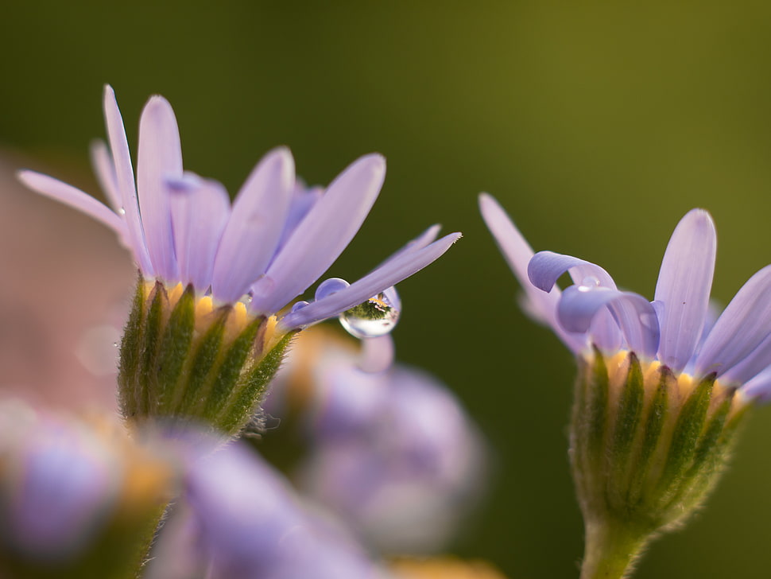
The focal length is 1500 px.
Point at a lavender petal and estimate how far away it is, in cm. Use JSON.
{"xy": [154, 179], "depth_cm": 8.3}
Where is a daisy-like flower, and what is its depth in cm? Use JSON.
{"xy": [222, 265], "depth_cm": 8.3}
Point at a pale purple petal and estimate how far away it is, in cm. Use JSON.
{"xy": [125, 180], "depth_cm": 8.3}
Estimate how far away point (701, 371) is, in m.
0.086
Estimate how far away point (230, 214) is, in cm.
8.2
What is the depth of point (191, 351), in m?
0.085
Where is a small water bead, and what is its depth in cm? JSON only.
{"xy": [373, 316], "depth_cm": 9.0}
